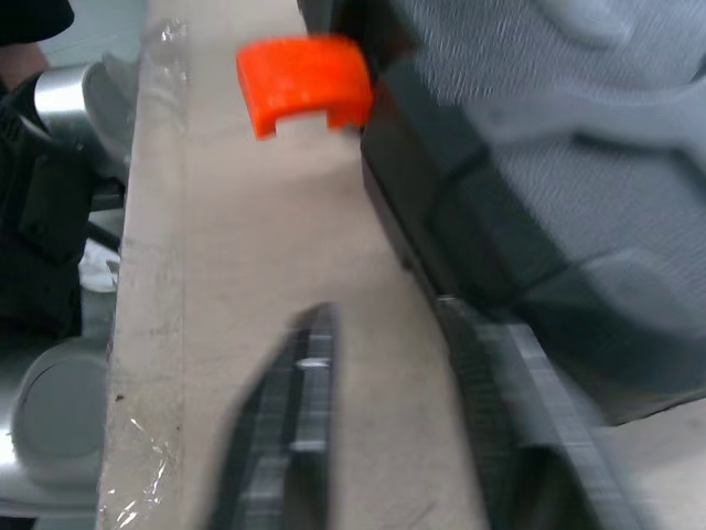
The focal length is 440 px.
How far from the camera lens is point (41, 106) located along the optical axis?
23.3cm

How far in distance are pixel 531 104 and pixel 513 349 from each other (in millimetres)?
56

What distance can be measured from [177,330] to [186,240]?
3.3 cm

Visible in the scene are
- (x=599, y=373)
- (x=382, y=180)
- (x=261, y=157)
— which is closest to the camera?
(x=599, y=373)

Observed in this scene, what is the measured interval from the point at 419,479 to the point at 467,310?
0.063 m

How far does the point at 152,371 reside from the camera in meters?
0.132

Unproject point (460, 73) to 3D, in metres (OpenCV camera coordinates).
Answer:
(0.025, -0.043, 0.098)

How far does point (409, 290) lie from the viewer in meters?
0.141

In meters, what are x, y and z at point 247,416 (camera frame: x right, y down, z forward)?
(-0.015, 0.023, 0.065)

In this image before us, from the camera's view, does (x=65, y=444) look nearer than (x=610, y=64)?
No

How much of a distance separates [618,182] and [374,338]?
0.250 ft

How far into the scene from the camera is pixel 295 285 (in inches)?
5.65

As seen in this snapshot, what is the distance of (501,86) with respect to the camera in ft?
0.316

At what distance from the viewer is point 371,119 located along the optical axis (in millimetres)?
119

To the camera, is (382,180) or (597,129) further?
(382,180)

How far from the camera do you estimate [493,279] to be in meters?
0.081

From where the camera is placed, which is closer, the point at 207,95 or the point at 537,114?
the point at 537,114

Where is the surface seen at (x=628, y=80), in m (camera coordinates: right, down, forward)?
(0.064, -0.042, 0.098)

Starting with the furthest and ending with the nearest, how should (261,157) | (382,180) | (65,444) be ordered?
(65,444)
(261,157)
(382,180)

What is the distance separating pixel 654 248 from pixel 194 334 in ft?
0.401

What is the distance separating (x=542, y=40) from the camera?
103 millimetres

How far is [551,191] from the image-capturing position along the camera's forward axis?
0.086 metres

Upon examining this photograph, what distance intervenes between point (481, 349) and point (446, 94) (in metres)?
0.057
